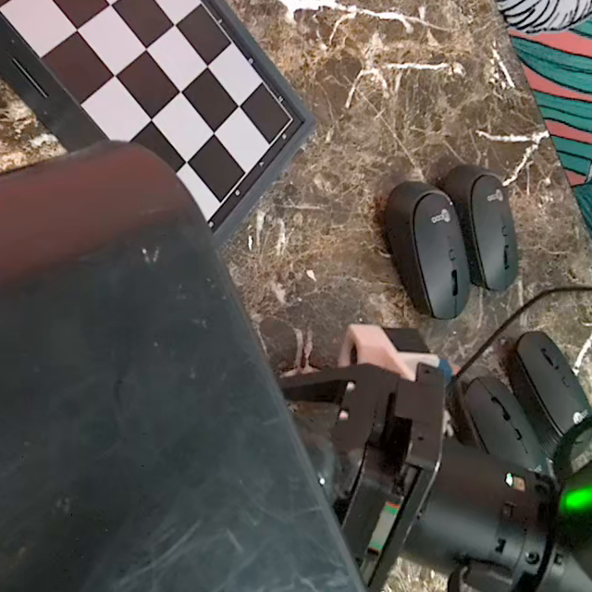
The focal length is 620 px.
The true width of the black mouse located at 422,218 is 0.052 m.
